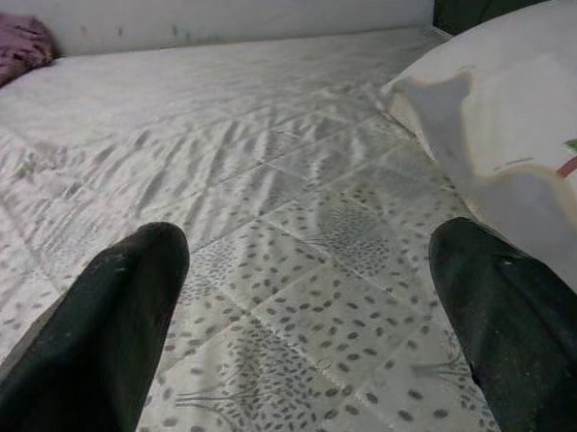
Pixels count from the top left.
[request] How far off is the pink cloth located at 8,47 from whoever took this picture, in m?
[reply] 1.16 m.
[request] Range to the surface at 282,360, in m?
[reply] 0.27 m.
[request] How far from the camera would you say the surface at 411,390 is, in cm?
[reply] 25 cm.
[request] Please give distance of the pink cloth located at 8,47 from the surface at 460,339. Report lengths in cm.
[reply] 147 cm.
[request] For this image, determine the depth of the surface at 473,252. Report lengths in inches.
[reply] 3 in.
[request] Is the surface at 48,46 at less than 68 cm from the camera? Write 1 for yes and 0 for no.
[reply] 0
